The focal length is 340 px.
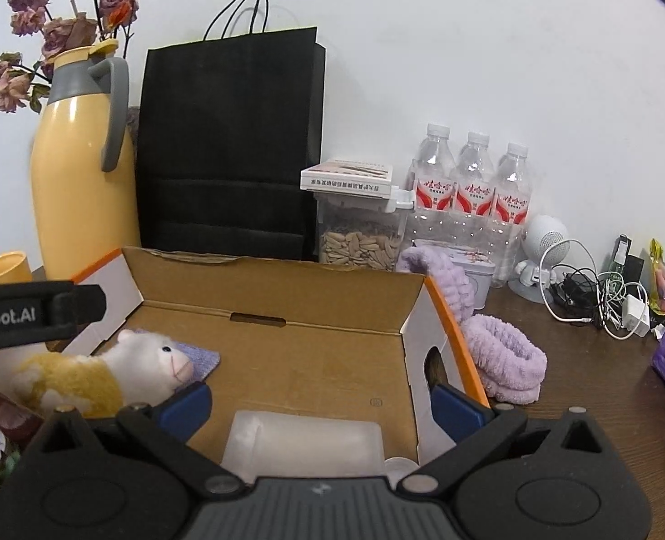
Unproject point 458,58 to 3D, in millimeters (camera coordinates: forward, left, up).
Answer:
(411, -188, 323)

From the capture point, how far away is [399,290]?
316 mm

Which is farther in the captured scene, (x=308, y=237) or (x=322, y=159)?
(x=322, y=159)

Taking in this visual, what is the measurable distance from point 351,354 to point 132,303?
0.241 metres

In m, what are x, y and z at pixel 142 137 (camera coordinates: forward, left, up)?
(0.396, 0.262, 0.194)

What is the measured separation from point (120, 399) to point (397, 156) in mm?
464

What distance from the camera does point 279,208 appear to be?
41.0 centimetres

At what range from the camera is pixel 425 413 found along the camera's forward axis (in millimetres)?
219

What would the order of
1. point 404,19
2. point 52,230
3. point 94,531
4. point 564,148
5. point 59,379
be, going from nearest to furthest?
point 94,531 → point 59,379 → point 52,230 → point 404,19 → point 564,148

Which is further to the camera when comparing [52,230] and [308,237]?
[308,237]

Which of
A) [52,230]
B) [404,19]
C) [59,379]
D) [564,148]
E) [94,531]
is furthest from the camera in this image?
[564,148]

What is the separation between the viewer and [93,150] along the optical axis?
0.895 ft

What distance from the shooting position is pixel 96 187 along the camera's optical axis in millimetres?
288

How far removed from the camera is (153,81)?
0.369 m

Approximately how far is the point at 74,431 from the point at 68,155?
33.3 cm

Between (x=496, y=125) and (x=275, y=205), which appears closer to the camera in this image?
(x=275, y=205)

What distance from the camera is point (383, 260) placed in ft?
1.331

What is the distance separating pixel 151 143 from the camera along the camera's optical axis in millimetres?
400

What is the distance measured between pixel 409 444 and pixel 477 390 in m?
0.079

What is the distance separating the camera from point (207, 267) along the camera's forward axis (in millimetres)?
321

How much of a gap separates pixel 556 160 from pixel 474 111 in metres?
0.161

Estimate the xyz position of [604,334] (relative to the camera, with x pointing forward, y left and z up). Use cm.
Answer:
(38.3, -41.5, -8.4)

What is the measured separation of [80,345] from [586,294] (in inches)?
26.24
